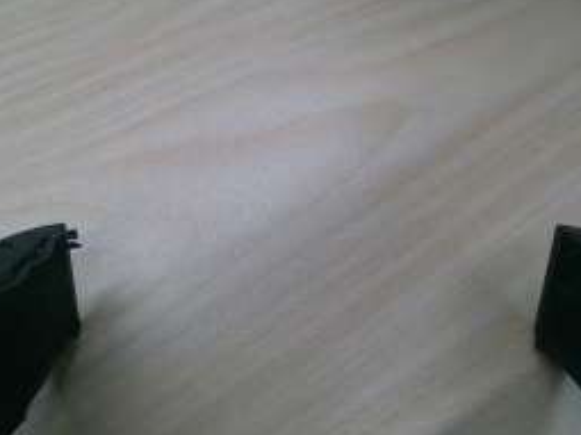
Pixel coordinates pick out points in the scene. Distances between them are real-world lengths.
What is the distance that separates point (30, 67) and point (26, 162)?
3.0 centimetres

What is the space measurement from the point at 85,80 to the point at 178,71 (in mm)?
24

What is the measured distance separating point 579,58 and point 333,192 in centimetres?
7.8

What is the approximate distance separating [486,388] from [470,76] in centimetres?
7.7

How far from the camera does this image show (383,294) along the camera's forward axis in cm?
10.1

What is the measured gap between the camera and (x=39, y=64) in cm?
12.5

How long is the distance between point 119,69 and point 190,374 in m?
0.080

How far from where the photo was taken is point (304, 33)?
0.438ft

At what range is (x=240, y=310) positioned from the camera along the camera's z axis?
9.8 cm

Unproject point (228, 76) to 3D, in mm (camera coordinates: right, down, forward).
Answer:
(-16, -36, 126)

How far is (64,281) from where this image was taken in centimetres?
7.9

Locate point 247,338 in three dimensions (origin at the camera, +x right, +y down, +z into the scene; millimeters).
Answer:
(-9, 24, 96)

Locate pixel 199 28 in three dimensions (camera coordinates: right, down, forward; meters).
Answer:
(-0.025, -0.051, 0.133)

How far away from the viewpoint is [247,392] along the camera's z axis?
0.301 feet

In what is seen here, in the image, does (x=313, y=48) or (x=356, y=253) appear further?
(x=313, y=48)

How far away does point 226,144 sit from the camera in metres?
0.116

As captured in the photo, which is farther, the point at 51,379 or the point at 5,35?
the point at 5,35

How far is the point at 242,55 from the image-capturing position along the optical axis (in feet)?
0.423

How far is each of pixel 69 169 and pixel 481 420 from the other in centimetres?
10.0

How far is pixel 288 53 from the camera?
0.426 feet
